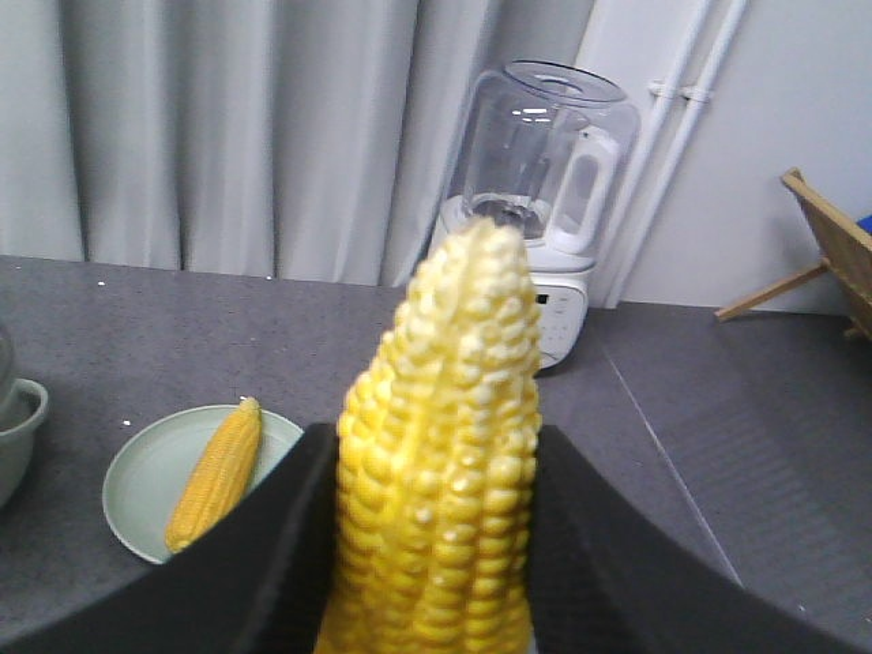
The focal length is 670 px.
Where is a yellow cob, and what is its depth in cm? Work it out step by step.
Position in the image: (440, 421)
Edges: (340, 433), (536, 442)
Size in pixels = sqrt((536 - 340)^2 + (442 - 433)^2) = 196 px
Physical size: about 3.2 cm
Distance from the camera = focal length * physical size / size in pixels = 670 * 3.2 / 196 = 10.9 cm
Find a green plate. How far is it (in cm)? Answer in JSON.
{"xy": [146, 476], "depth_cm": 64.4}
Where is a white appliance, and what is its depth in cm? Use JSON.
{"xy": [549, 132], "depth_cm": 76.8}
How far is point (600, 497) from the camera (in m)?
0.093
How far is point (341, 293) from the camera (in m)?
0.975
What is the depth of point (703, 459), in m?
0.822
